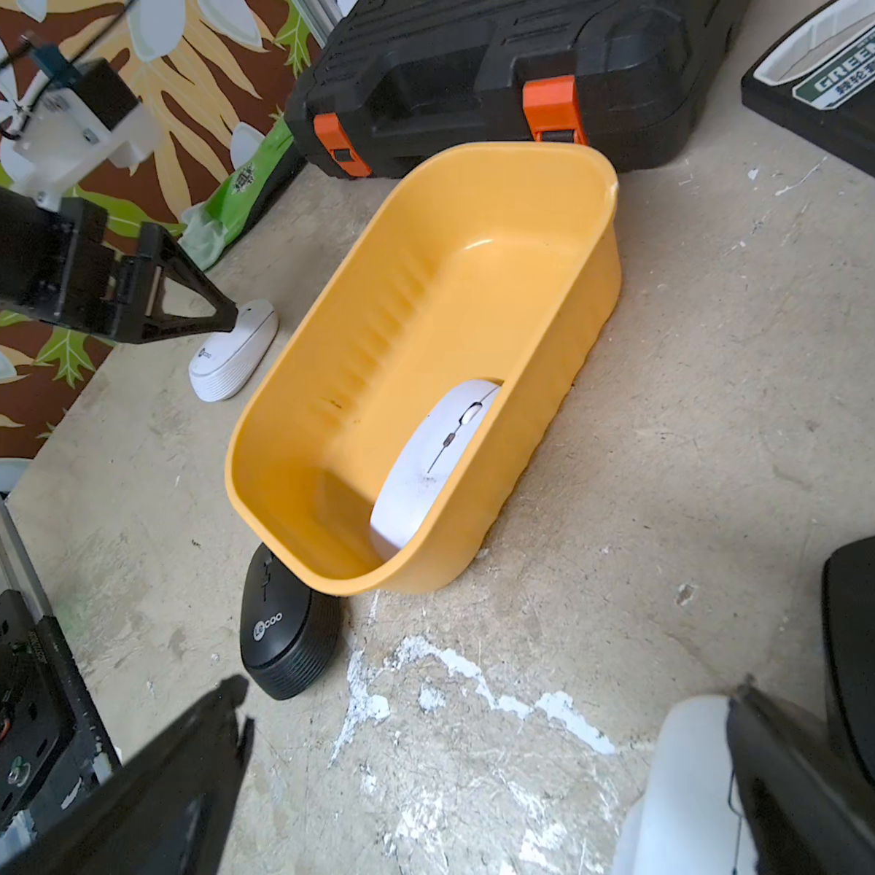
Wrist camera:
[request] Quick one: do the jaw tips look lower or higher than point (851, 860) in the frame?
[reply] Higher
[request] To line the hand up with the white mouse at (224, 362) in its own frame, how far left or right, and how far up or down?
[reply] 0.214 meters left / 0.045 meters down
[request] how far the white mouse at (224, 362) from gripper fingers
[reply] Around 0.396 meters
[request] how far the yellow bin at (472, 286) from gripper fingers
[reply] Around 0.295 meters
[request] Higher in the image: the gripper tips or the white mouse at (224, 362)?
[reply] The white mouse at (224, 362)
